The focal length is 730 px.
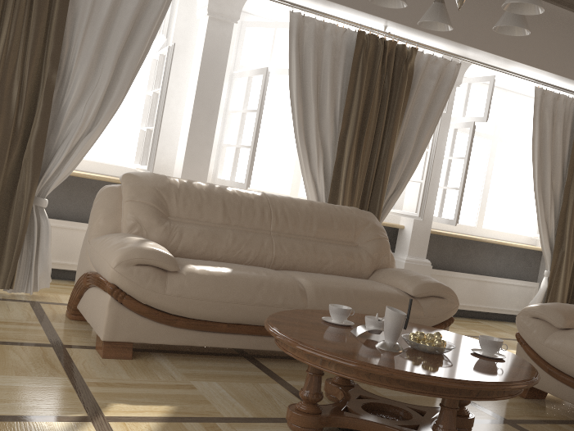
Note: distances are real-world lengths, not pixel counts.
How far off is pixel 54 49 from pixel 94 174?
1209mm

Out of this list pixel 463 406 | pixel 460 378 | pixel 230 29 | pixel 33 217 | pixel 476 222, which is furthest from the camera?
pixel 476 222

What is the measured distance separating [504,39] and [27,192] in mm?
3817

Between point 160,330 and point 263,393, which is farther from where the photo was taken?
point 160,330

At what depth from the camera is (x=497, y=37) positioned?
5.77 meters

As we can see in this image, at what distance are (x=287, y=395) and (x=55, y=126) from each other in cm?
238

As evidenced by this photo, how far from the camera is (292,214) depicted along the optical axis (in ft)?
14.9

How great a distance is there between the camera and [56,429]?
8.28 ft

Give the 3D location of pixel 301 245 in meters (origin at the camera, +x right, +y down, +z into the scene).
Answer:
(0.09, 0.18, 4.48)

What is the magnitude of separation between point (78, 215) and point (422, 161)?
9.46 feet

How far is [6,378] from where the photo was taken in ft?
9.75

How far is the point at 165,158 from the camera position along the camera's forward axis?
5656 millimetres

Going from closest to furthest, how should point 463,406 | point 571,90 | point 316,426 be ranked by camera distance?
point 316,426
point 463,406
point 571,90

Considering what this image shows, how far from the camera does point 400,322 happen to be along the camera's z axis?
9.33 ft

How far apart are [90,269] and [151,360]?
0.66 meters

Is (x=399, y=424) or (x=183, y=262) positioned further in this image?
(x=183, y=262)

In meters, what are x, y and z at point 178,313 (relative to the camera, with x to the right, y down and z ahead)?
(-0.53, 0.48, 3.62)

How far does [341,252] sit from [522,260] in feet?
11.3

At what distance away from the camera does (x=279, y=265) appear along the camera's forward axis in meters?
4.42

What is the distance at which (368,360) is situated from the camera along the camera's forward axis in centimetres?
260

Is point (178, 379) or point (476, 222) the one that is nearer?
point (178, 379)

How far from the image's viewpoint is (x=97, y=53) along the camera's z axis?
15.3 ft

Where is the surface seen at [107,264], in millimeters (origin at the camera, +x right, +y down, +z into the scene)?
(-862, 234, 3541)
